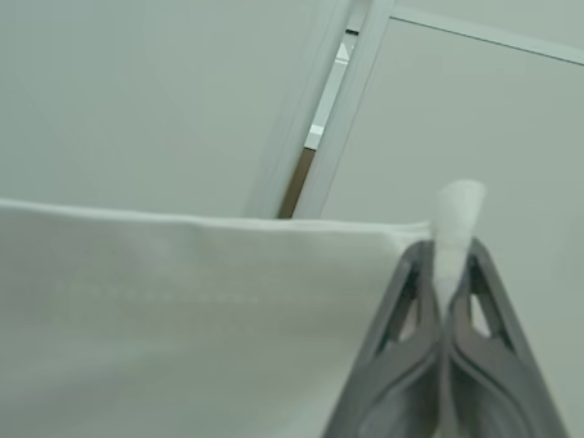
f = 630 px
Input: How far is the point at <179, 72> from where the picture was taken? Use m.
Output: 0.846 meters.
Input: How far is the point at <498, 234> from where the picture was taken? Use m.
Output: 0.708 meters.
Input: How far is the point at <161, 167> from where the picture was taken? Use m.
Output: 0.805 meters.
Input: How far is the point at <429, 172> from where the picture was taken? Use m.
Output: 0.748 meters.
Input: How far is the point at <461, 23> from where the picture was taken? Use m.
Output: 0.799 meters.
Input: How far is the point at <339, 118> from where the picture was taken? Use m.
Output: 0.791 meters.
